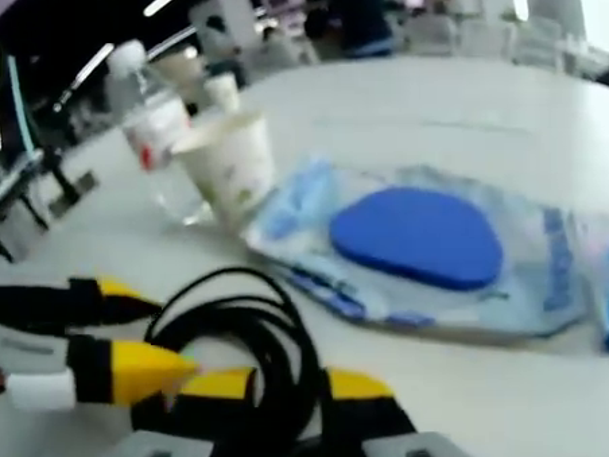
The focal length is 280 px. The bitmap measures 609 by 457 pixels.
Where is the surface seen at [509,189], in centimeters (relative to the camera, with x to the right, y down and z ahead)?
(16.8, -3.4, 18.8)

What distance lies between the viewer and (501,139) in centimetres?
25.1

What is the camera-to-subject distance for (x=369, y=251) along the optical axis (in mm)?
161

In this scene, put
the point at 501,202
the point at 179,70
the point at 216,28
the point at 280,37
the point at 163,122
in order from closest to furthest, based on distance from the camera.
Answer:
1. the point at 501,202
2. the point at 163,122
3. the point at 280,37
4. the point at 216,28
5. the point at 179,70

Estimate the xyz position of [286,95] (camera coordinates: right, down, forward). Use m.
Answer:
(-0.037, -0.305, 0.602)

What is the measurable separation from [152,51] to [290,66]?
313.1cm

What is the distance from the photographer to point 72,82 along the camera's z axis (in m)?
3.112

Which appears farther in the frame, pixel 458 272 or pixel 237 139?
pixel 237 139

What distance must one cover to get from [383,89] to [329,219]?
15.71 inches

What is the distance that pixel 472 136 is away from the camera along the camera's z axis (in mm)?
266

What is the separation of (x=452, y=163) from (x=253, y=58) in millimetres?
2910

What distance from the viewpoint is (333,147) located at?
309mm

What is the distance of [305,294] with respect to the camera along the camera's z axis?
0.532 ft

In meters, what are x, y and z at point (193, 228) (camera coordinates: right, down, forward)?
(-0.102, -0.001, 0.250)

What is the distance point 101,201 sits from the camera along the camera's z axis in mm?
413

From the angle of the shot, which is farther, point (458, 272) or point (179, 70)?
point (179, 70)

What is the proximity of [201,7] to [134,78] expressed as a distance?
16.812 ft

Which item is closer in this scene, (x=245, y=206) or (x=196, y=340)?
(x=196, y=340)

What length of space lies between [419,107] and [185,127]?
316 mm

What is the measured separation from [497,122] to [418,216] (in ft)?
0.809

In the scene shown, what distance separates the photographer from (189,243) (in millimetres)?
234

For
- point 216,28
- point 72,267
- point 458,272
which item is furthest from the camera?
point 216,28

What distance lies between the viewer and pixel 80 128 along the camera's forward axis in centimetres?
350.1
